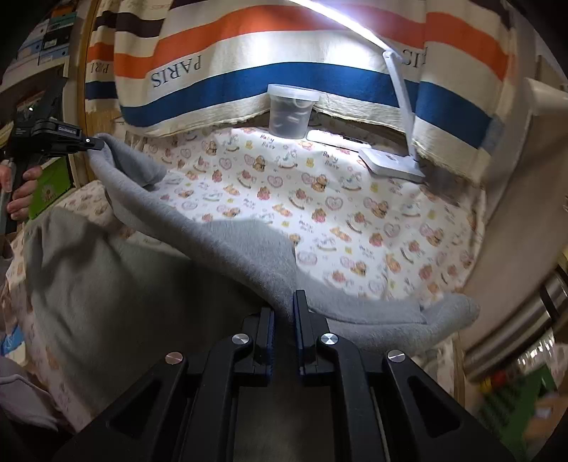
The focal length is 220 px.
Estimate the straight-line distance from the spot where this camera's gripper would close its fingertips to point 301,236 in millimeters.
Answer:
291

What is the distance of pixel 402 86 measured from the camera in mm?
257

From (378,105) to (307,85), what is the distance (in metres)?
0.150

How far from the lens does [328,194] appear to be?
1.434 ft

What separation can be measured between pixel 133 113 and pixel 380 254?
664 millimetres

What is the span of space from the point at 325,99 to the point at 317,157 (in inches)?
5.01

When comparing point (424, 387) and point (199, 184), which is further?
point (199, 184)

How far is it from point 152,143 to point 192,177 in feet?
0.614

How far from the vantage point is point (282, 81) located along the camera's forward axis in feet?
1.198

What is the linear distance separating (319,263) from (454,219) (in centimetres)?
30.3

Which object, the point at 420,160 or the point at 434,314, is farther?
the point at 420,160

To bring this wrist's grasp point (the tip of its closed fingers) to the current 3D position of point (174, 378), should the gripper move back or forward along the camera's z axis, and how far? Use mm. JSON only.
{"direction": "back", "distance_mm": 75}

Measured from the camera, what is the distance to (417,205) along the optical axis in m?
0.372

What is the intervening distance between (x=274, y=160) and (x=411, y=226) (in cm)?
31.6

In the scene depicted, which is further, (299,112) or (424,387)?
(299,112)

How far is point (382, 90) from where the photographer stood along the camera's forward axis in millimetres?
307

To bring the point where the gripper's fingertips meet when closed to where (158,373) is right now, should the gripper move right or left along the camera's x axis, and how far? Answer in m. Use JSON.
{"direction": "left", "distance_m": 0.044}

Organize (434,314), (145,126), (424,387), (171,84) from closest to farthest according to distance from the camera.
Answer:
(424,387) → (434,314) → (171,84) → (145,126)

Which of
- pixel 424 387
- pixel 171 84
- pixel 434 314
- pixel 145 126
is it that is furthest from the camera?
pixel 145 126

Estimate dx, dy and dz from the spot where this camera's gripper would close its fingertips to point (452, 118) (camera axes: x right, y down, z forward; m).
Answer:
(0.245, -0.214, 0.082)

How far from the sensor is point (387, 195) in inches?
15.23

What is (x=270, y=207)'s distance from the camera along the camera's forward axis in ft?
1.551

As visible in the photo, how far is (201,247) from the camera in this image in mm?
120

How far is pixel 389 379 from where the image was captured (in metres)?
0.056

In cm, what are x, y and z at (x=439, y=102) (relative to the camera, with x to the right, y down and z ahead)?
(22.9, -20.2, 21.1)

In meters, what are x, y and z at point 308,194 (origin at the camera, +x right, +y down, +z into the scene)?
(0.051, -0.096, 0.453)

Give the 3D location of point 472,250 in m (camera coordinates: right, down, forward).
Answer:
(0.394, 0.021, 0.330)
